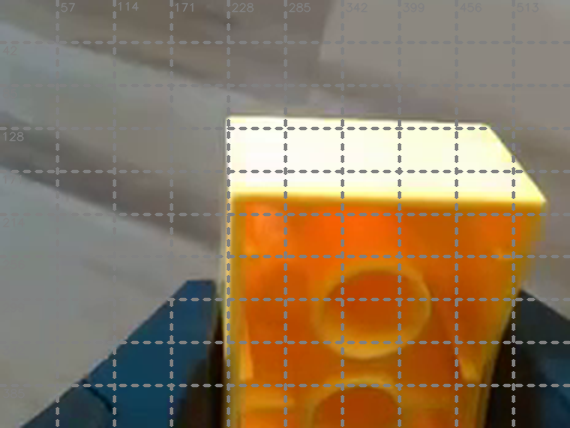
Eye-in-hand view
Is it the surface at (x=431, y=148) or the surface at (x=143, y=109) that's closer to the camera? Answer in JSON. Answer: {"estimate": "surface at (x=431, y=148)"}
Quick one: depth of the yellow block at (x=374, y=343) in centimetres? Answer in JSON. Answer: {"estimate_cm": 8.6}
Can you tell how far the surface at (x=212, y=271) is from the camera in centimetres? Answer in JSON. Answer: {"estimate_cm": 22.9}
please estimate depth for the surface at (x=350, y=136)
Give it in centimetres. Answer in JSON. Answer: {"estimate_cm": 9.2}
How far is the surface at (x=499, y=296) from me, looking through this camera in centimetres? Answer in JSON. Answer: {"estimate_cm": 8.5}
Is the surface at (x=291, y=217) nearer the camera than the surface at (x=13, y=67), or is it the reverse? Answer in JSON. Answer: {"estimate": "surface at (x=291, y=217)"}
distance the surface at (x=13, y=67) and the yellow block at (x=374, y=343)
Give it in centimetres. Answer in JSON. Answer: {"estimate_cm": 20.1}
